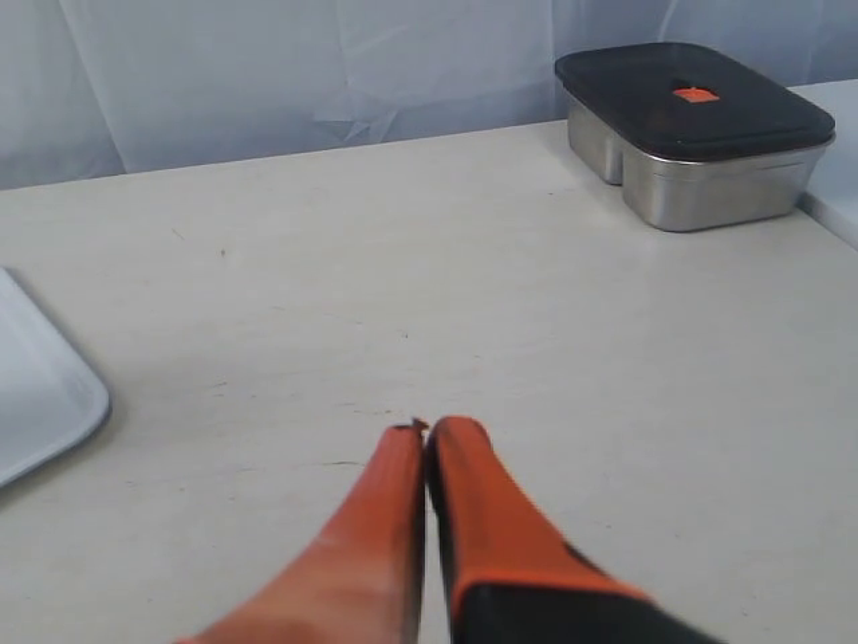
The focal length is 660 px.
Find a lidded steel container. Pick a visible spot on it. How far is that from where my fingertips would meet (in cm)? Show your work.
Where the fingertips would meet: at (435, 479), depth ≈ 12.0 cm
Lidded steel container: at (697, 136), depth ≈ 46.1 cm
Forward = object depth - fingertip depth = 46.1 - 12.0 = 34.1 cm
Right of the fingertips ≈ 18.6 cm
Down from the fingertips ≈ -14.3 cm
Total distance = √(forward² + right² + down²) = √(34.1² + 18.6² + (-14.3)²) = 41.4 cm
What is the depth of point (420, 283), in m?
0.46
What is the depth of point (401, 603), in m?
0.07
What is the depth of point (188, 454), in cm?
34.8
